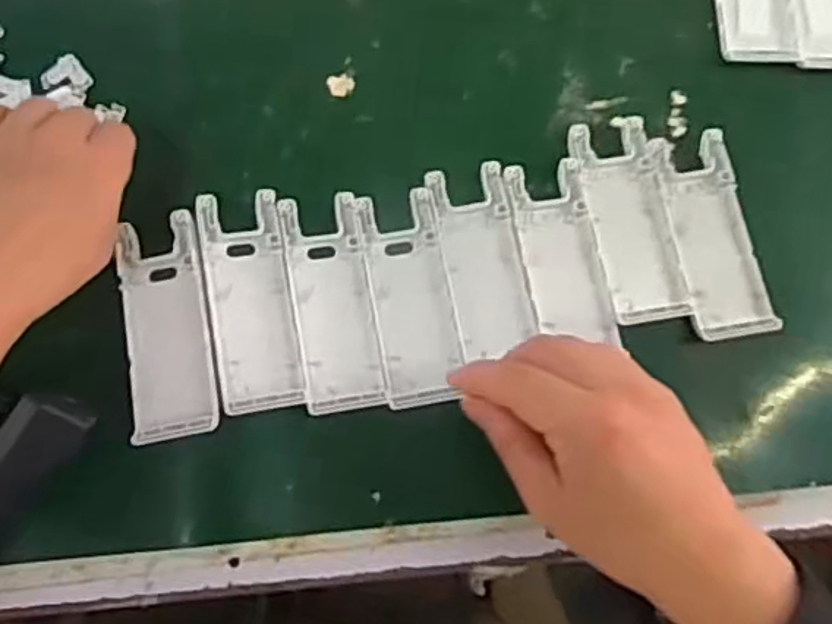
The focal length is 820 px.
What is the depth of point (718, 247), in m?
0.41
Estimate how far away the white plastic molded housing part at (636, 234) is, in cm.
41.6
